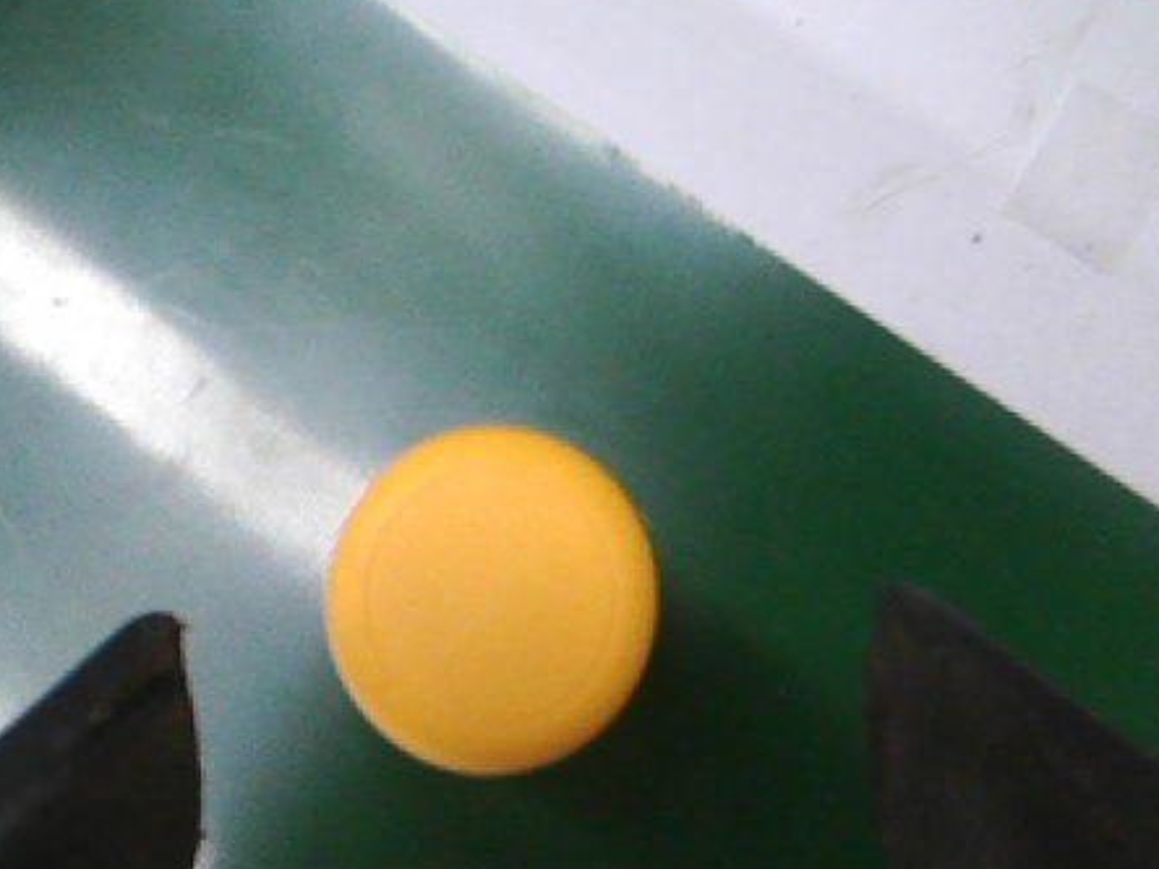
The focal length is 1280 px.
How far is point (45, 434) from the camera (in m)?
0.222
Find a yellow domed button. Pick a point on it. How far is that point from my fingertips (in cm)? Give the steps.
Where the fingertips would meet: pixel (552, 703), depth: about 11.7 cm
Yellow domed button: pixel (489, 614), depth: about 14.6 cm
Forward = object depth - fingertip depth = 14.6 - 11.7 = 2.9 cm
Right of the fingertips: about -0.6 cm
Down from the fingertips: about -0.2 cm
Distance = sqrt(forward^2 + right^2 + down^2) = sqrt(2.9^2 + (-0.6)^2 + (-0.2)^2) = 3.0 cm
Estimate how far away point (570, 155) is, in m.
0.233
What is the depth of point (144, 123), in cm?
23.3
